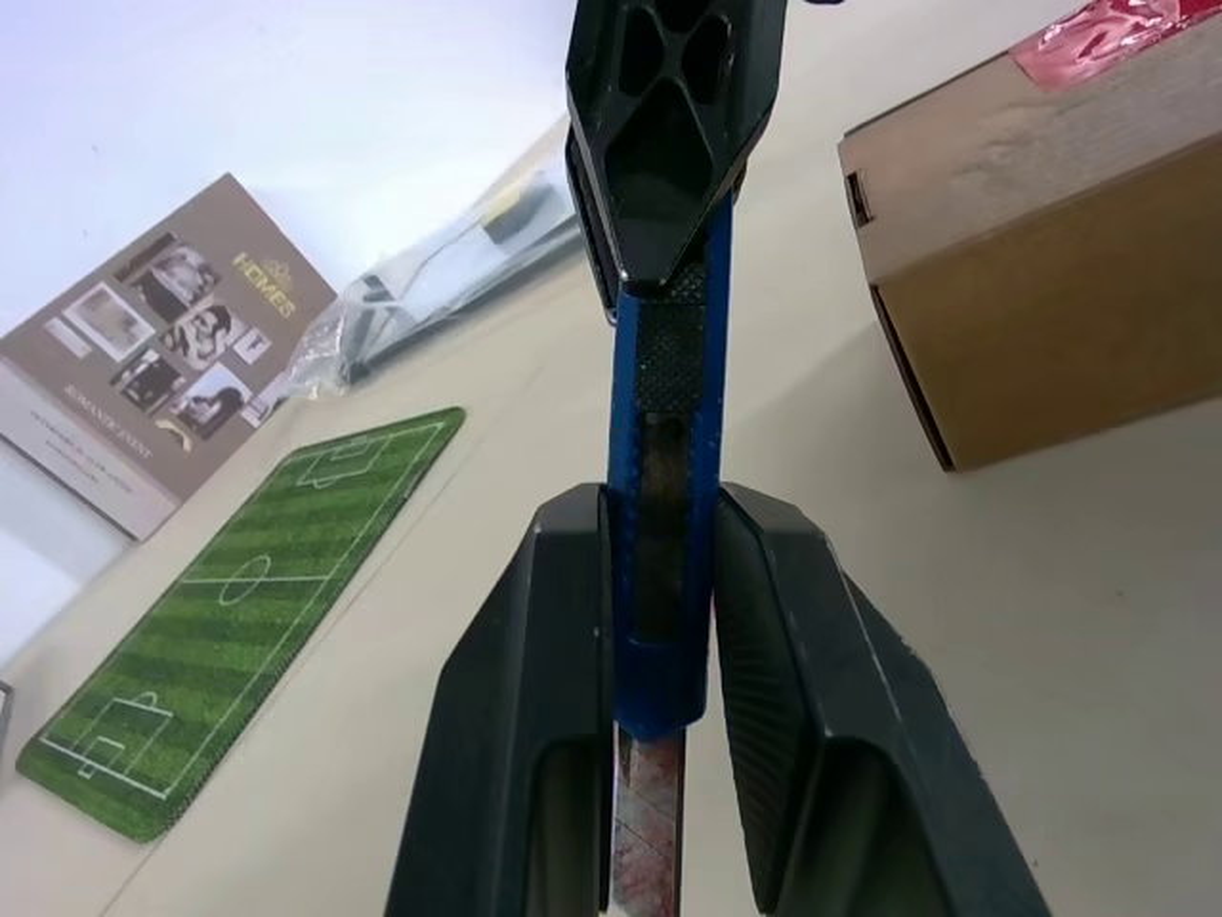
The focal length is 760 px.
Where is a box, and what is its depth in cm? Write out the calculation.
Position in the image: (142, 377)
Endpoints: (43, 468), (283, 238)
Apparent span = √((283 − 43)² + (468 − 238)²) = 332 px
Physical span ≈ 26.9 cm
Depth = focal length × physical span / apparent span = 760 × 26.9 / 332 = 61.6 cm
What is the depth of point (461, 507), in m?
0.326
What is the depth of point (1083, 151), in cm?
15.2
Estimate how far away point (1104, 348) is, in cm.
16.2
